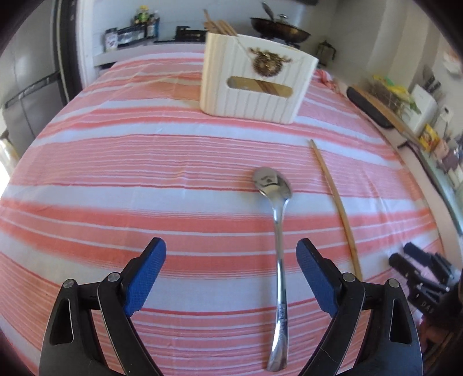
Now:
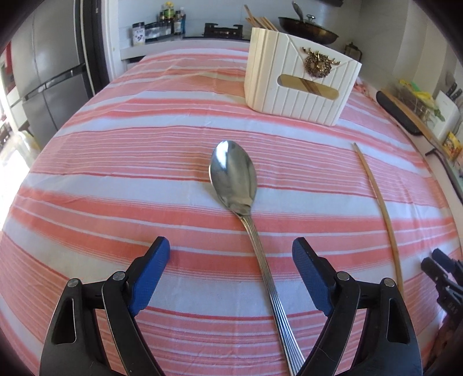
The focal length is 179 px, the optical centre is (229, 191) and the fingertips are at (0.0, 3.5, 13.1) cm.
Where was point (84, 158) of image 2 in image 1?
[53, 169]
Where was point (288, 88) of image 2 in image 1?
[239, 89]
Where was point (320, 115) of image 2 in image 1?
[275, 113]
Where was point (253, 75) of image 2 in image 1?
[204, 79]
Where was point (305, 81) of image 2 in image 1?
[257, 81]
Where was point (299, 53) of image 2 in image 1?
[247, 54]
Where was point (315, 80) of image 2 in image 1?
[266, 79]
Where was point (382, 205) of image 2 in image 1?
[338, 201]
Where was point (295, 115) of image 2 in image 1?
[248, 116]
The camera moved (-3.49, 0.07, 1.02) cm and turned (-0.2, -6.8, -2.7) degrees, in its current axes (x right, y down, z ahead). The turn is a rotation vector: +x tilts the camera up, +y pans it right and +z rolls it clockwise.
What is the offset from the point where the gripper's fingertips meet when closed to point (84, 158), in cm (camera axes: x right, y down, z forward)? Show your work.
In image 1: (53, 169)
Lens distortion: too large to triangulate
Depth by eye ~ 16.0 cm
Right of the camera ~ -17.4 cm
Down from the camera ~ -4.0 cm
From the fingertips = (right, down, depth) - fingertips = (-17.4, -4.0, 16.0) - (0.0, 3.5, 13.1) = (-17.4, -7.5, 2.9) cm
Would the fingertips close on that exact spot? no
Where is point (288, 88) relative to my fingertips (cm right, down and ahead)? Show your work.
In image 1: (239, 89)
Lens distortion: too large to triangulate
Depth by eye ~ 20.3 cm
Right of the camera ~ 8.0 cm
Down from the camera ~ -13.9 cm
From the fingertips = (right, down, depth) - fingertips = (8.0, -13.9, 20.3) - (0.0, 3.5, 13.1) = (8.0, -17.4, 7.2) cm
Would the fingertips close on that exact spot? no
